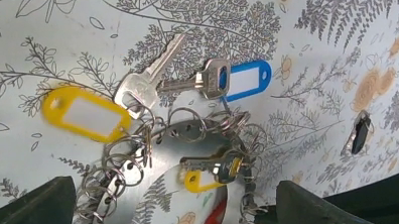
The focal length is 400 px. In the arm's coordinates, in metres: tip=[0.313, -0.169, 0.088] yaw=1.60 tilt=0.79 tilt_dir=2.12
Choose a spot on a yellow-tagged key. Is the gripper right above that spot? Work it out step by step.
Yellow-tagged key: at (87, 112)
Going straight down, the gripper lands at: (83, 123)
Gap right in the image ≈ 0.003 m
Gap up in the image ≈ 0.006 m
Image right, in the arm's axes = (cos(yaw), sin(yaw)) = (cos(1.60), sin(1.60)) = (-0.029, 1.000)
Image up, in the arm's axes = (-sin(yaw), cos(yaw)) = (-1.000, -0.029)
Move = gap right · image right + gap up · image up = 0.003 · (-0.029, 1.000) + 0.006 · (-1.000, -0.029) = (-0.006, 0.003) m
New position = tip + move = (0.313, -0.169) + (-0.006, 0.003) = (0.307, -0.166) m
Distance to move = √((-0.006)² + 0.003²) = 0.007 m
Lined up (within 0.02 m)? 0.007 < 0.02, so yes
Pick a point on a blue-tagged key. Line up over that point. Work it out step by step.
Blue-tagged key: at (246, 80)
Going straight down, the gripper lands at: (83, 123)
Gap right in the image ≈ 0.117 m
Gap up in the image ≈ -0.004 m
Image right, in the arm's axes = (cos(yaw), sin(yaw)) = (cos(1.60), sin(1.60)) = (-0.029, 1.000)
Image up, in the arm's axes = (-sin(yaw), cos(yaw)) = (-1.000, -0.029)
Move = gap right · image right + gap up · image up = 0.117 · (-0.029, 1.000) + (-0.004) · (-1.000, -0.029) = (0.001, 0.117) m
New position = tip + move = (0.313, -0.169) + (0.001, 0.117) = (0.314, -0.052) m
Distance to move = √(0.001² + 0.117²) = 0.117 m
Lined up before moving (within 0.02 m)? 0.117 ≥ 0.02, so no
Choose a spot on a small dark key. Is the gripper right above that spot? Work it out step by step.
Small dark key: at (359, 135)
Going straight down, the gripper lands at: (83, 123)
Gap right in the image ≈ 0.310 m
Gap up in the image ≈ -0.113 m
Image right, in the arm's axes = (cos(yaw), sin(yaw)) = (cos(1.60), sin(1.60)) = (-0.029, 1.000)
Image up, in the arm's axes = (-sin(yaw), cos(yaw)) = (-1.000, -0.029)
Move = gap right · image right + gap up · image up = 0.310 · (-0.029, 1.000) + (-0.113) · (-1.000, -0.029) = (0.104, 0.313) m
New position = tip + move = (0.313, -0.169) + (0.104, 0.313) = (0.417, 0.144) m
Distance to move = √(0.104² + 0.313²) = 0.330 m
Lined up (within 0.02 m)? 0.330 ≥ 0.02, so no
